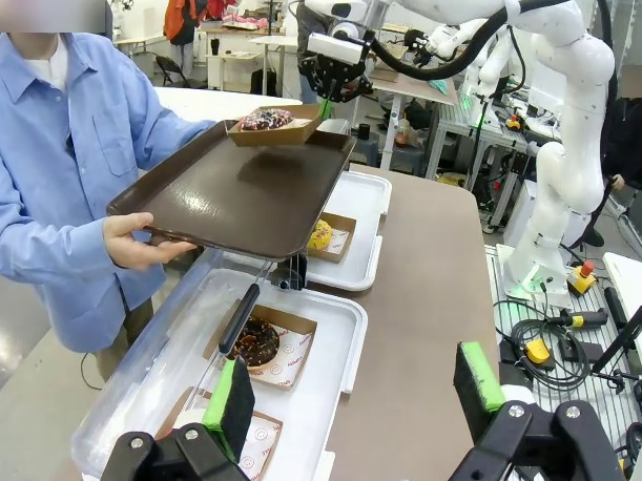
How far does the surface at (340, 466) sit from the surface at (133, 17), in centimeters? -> 454.7 cm
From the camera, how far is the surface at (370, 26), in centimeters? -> 51.8 cm
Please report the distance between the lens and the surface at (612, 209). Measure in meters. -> 3.316 m
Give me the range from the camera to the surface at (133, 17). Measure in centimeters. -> 336.0 cm
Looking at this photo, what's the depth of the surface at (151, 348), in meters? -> 0.511 m
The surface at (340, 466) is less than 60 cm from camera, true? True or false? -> true
